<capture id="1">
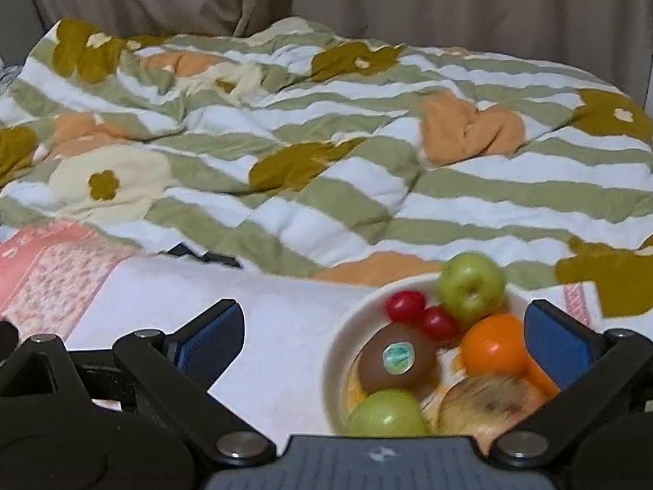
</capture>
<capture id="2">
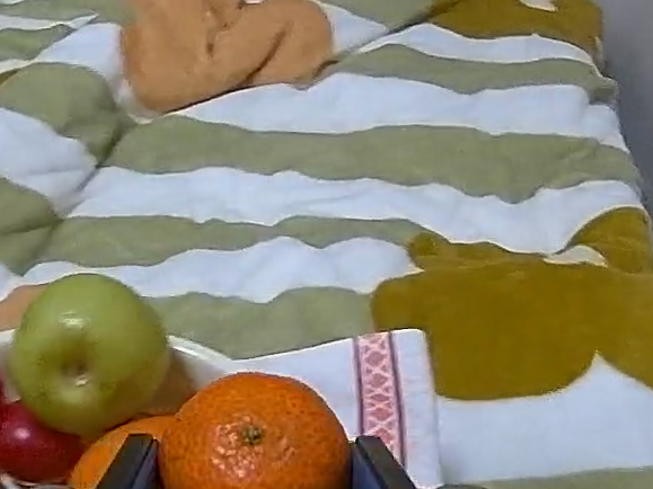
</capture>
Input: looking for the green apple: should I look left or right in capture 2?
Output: left
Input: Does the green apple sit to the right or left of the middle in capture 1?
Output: right
